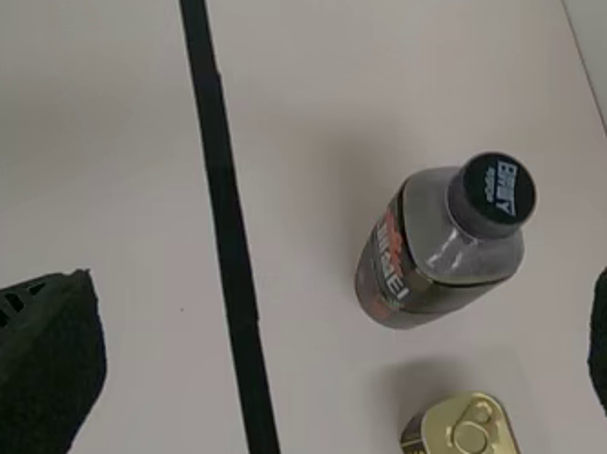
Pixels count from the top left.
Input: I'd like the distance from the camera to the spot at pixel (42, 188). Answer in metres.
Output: It's about 0.464 m away.
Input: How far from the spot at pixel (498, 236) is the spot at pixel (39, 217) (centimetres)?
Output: Around 28.0 cm.
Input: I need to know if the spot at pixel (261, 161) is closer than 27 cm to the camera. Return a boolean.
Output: false
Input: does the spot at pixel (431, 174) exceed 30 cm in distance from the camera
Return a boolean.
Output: true
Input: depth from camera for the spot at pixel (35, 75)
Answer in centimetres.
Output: 49.1 cm or so.
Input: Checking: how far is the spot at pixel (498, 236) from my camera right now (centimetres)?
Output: Close to 33.3 cm.
